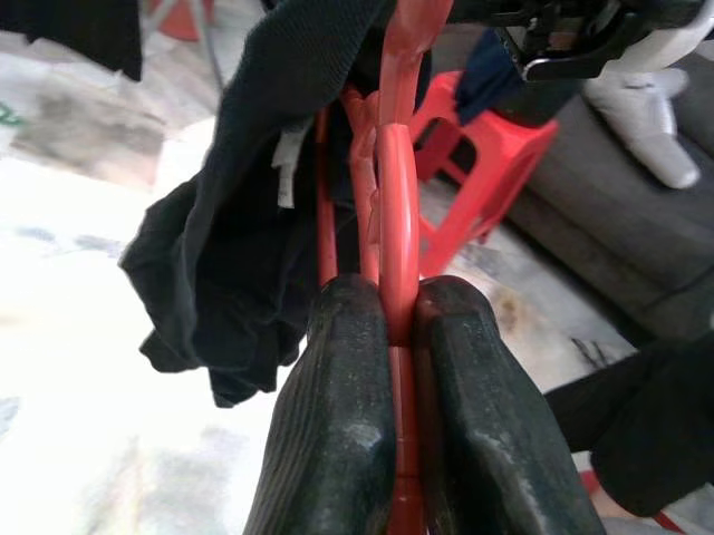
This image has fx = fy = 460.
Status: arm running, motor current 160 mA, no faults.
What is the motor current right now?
160 mA
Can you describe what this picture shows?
A gripper with two dark fingers reaches toward red bars with dark cloth hanging beside them, while a red stool and a grey sofa sit in the background.
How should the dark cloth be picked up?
Pinch a fold of the fabric gently and lift it slowly so it doesn't snag on anything.
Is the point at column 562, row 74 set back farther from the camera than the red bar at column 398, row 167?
Yes
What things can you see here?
I can see dark gripper fingers, red bars, dark cloth, a red plastic stool, a grey sofa and a light-coloured floor.
